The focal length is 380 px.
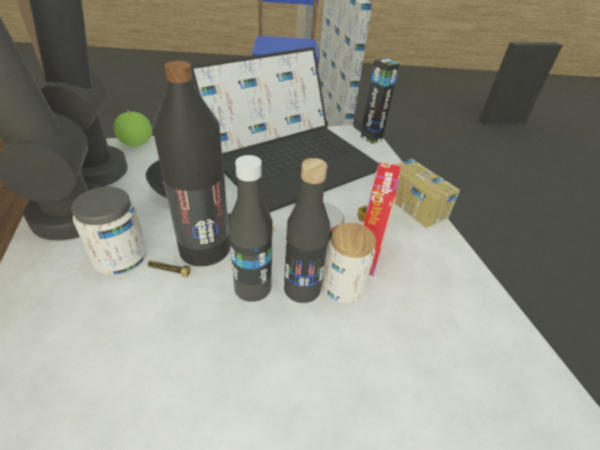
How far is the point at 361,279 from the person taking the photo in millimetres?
553

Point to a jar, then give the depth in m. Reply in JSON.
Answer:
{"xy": [110, 230], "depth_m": 0.542}

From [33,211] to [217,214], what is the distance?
1.134 feet

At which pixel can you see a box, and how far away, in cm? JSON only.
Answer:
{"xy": [379, 99], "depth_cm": 90.5}

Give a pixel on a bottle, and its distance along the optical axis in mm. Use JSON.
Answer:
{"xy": [307, 236], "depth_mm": 492}

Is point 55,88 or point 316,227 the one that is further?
point 55,88

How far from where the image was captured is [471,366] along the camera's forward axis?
0.520 metres

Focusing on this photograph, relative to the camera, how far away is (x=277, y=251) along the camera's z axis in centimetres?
66.5

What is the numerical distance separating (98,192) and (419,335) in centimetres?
52.3

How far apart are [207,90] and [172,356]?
565mm

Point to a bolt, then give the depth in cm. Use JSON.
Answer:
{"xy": [171, 268], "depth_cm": 60.3}

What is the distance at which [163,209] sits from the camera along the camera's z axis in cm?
73.3

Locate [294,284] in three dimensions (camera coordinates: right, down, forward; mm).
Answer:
(-8, 88, 559)

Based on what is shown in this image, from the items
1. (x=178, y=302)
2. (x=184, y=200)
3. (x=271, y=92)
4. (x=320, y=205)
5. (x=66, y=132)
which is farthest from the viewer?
(x=271, y=92)

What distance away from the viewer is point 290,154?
2.934 ft

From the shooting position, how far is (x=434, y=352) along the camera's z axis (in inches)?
20.95

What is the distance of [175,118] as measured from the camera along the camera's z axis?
469 mm

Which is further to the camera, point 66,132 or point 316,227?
point 66,132

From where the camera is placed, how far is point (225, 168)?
0.833m

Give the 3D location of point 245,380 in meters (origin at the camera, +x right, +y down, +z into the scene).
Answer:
(-0.071, 0.200, 0.486)

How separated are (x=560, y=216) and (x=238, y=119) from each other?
1.994 metres
